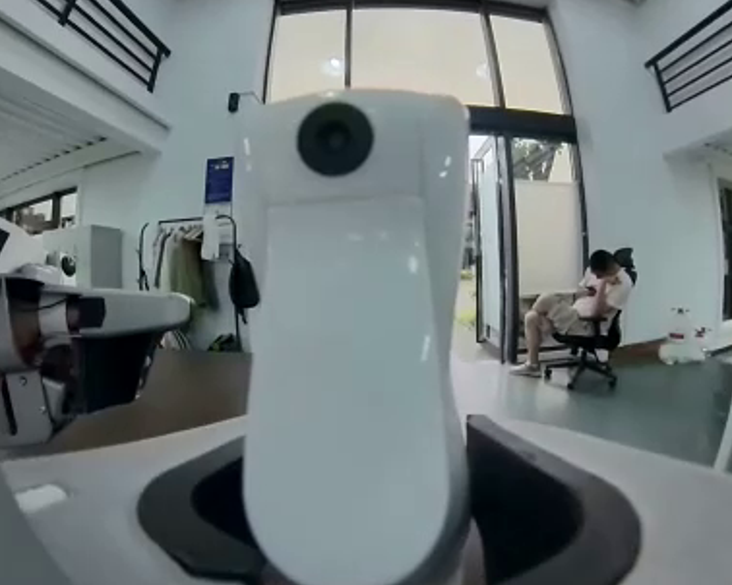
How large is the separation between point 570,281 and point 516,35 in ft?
9.977

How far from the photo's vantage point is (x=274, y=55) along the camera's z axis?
2.632 metres

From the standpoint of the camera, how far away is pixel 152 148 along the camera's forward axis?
2.371 m

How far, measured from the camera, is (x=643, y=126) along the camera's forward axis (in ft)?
7.187

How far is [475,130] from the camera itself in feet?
8.541

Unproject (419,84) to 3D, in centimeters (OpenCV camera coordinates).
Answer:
(53.8, -220.0, 263.4)

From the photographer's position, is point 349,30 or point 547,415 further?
point 349,30

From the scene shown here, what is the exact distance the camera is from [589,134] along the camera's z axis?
2.330 m

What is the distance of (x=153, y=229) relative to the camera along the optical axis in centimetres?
239.0

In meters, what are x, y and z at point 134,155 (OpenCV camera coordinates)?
(-2.498, -1.400, 2.517)

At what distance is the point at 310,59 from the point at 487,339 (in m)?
3.841

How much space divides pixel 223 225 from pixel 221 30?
7.600 feet

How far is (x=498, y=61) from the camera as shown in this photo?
254.4 cm

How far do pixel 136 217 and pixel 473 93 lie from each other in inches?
148.96

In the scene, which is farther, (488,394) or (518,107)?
(518,107)

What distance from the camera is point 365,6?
2561 millimetres

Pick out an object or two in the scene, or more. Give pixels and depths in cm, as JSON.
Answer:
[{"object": "office chair", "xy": [591, 341], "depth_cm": 210.3}, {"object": "blue sign", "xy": [215, 181], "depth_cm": 250.6}]

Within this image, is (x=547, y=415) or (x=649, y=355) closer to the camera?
(x=547, y=415)
